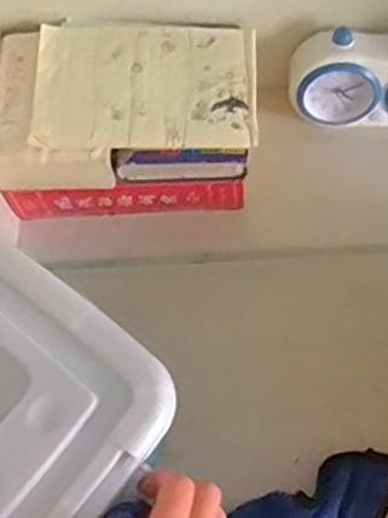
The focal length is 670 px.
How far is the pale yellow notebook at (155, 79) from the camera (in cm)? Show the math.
Edge pixels: (34, 86), (255, 85)
Actual size ≈ 19.4 cm
Apparent size = √((255 − 34)² + (86 − 85)²) = 221 px
Distance = focal length × actual size ÷ apparent size = 670 × 19.4 ÷ 221 = 58.8 cm
